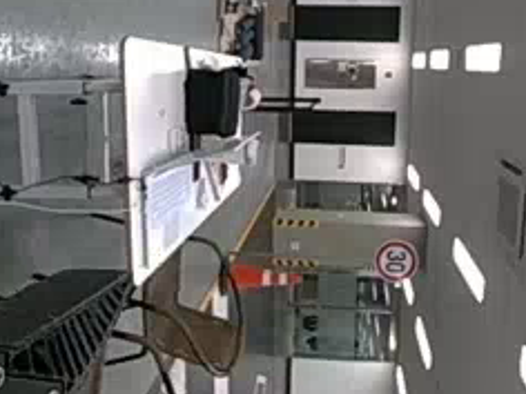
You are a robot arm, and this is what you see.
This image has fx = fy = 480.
Explaining to a person looking back at the camera: is the orange traffic cone on their left or right relative to the round sign?
right
A crop window is centered on the orange traffic cone. To re-center it on the round sign, which way should it slide, left or right?
right
